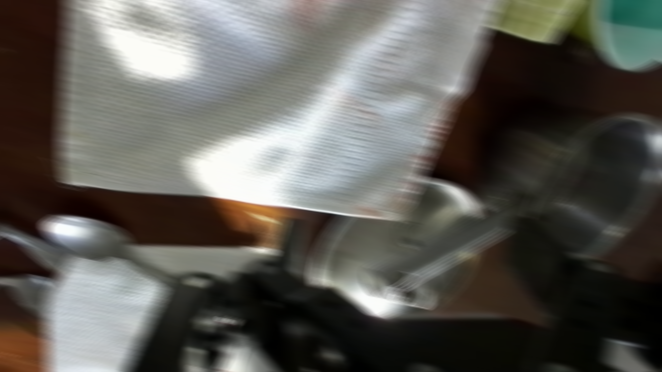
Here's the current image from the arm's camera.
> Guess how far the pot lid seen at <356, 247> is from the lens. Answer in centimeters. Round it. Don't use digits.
thirty-seven centimetres
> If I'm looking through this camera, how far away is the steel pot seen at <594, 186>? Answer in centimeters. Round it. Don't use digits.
thirty-nine centimetres
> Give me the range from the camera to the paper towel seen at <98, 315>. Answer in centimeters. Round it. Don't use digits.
thirty centimetres
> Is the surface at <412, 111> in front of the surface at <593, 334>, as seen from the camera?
no
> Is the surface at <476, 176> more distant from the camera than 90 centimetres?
no
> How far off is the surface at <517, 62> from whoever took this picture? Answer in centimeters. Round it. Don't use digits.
thirty-four centimetres
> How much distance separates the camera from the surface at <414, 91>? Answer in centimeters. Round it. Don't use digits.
thirty-one centimetres
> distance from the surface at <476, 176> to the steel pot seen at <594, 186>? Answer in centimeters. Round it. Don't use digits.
twelve centimetres
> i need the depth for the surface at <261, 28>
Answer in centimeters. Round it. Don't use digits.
twenty-six centimetres
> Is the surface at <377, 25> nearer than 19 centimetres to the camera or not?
no
